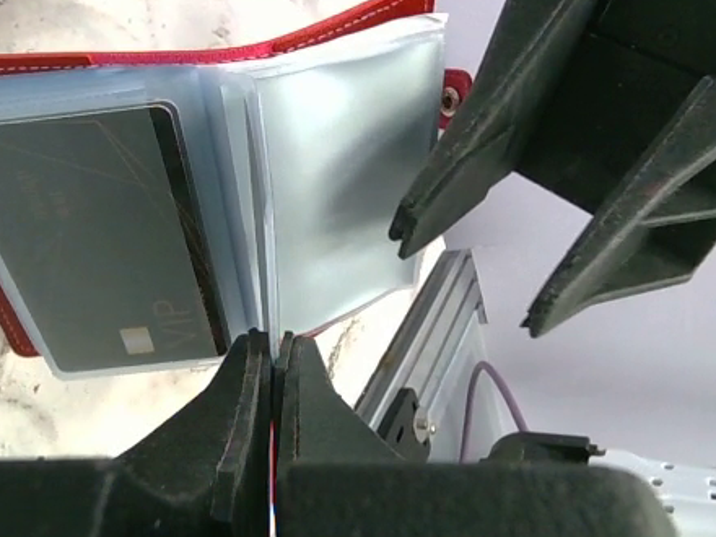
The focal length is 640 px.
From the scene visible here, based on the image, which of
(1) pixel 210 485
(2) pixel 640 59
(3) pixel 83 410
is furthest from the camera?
(3) pixel 83 410

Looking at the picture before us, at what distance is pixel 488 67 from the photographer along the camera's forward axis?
0.171 meters

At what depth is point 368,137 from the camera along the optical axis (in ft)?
0.550

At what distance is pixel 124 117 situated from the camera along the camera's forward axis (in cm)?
13.5

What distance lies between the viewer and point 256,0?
368 mm

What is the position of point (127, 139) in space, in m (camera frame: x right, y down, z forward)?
(-0.051, -0.029, 0.137)

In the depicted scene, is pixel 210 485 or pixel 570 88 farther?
pixel 570 88

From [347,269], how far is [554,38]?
84mm

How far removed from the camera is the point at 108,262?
152mm

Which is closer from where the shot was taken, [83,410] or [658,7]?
[658,7]

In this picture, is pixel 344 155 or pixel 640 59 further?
pixel 640 59

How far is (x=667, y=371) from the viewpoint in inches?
25.99

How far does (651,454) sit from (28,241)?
727 mm

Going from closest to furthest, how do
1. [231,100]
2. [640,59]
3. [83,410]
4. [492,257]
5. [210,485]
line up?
[210,485], [231,100], [640,59], [83,410], [492,257]

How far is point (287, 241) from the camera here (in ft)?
0.558

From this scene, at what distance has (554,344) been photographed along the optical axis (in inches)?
27.35

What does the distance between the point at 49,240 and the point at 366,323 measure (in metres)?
0.341

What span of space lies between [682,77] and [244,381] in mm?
154

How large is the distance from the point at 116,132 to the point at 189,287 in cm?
4.5

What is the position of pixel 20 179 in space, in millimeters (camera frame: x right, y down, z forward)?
(-74, -19, 134)

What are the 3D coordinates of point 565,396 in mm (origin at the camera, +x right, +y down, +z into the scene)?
(228, 141, 723)

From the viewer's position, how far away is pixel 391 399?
0.503 metres
